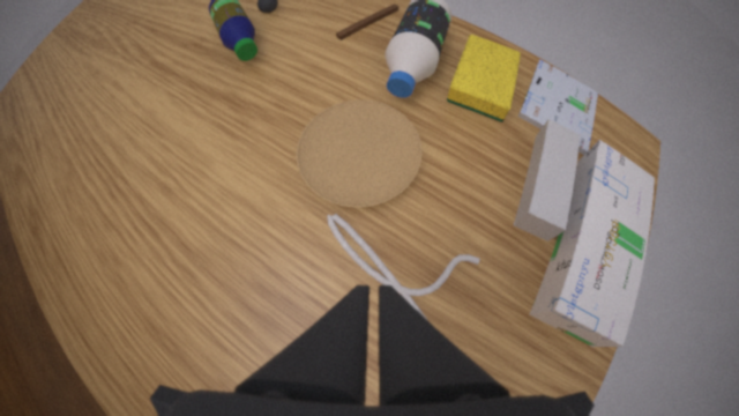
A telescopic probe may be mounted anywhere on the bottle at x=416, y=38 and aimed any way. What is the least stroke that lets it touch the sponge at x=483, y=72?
roughly 2.3 cm
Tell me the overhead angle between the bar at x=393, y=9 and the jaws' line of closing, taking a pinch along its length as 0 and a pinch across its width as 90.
roughly 43 deg
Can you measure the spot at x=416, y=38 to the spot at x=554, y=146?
roughly 19.2 cm
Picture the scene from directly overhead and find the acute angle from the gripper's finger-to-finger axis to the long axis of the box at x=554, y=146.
roughly 66 deg
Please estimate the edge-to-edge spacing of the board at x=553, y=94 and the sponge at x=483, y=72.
roughly 1.7 cm
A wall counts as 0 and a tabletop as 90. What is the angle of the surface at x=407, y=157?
roughly 75 deg
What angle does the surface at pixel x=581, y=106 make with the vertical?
roughly 90 deg
